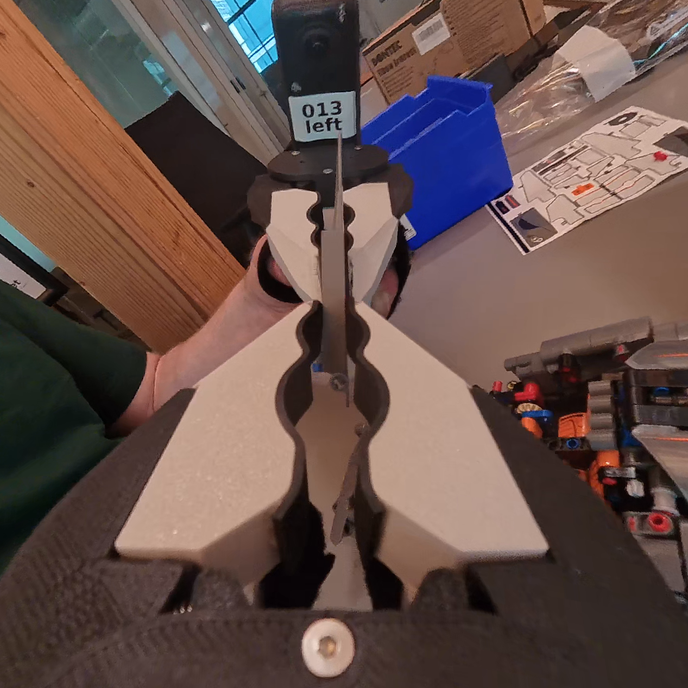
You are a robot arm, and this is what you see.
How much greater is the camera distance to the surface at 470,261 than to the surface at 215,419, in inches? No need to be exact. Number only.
13
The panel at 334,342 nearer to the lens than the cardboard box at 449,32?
Yes.
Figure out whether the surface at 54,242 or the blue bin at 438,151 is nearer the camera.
blue bin at 438,151
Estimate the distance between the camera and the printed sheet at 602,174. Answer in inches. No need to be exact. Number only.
15
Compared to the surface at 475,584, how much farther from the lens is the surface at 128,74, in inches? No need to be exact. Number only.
148
